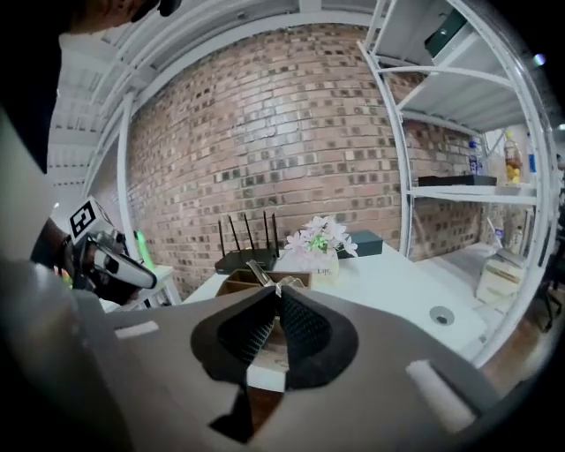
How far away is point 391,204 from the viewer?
1.843 ft

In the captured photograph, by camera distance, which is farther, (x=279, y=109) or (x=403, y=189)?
(x=279, y=109)

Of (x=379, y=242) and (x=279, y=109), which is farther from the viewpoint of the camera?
(x=279, y=109)

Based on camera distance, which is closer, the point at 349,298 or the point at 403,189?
the point at 349,298

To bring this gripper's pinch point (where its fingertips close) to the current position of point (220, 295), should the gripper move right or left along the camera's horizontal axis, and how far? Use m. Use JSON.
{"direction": "left", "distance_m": 0.123}

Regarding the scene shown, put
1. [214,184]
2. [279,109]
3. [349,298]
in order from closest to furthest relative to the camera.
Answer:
[349,298] → [279,109] → [214,184]

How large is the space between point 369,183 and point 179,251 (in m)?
1.356

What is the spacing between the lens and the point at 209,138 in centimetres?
67.7

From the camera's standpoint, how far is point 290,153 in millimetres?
618

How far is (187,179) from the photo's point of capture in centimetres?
76.2

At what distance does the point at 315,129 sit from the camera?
569 millimetres

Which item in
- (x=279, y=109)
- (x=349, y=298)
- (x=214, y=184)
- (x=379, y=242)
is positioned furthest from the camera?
(x=214, y=184)

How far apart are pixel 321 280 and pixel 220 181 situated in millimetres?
720

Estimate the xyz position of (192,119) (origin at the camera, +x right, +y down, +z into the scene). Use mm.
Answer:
(-611, -709, 672)

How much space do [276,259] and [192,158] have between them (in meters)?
0.824

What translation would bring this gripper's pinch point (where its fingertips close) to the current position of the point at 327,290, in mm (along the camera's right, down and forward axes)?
(141, 146, 246)

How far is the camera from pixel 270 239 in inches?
28.66

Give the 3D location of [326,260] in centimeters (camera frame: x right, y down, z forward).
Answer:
(12.0, 10.1, 33.6)

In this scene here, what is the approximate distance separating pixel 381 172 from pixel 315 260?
0.573m

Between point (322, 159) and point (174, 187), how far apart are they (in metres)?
0.999

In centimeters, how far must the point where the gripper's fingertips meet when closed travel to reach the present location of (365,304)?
31.0

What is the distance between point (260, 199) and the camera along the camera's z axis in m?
0.693

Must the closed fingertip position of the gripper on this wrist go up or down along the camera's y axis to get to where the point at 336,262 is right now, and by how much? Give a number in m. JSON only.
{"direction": "down", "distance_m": 0.077}

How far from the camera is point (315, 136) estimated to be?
57.7 centimetres

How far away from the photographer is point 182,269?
0.942 meters

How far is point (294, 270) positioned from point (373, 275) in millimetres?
281

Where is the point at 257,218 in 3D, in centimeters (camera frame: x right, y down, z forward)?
(-13.0, -2.4, 71.7)
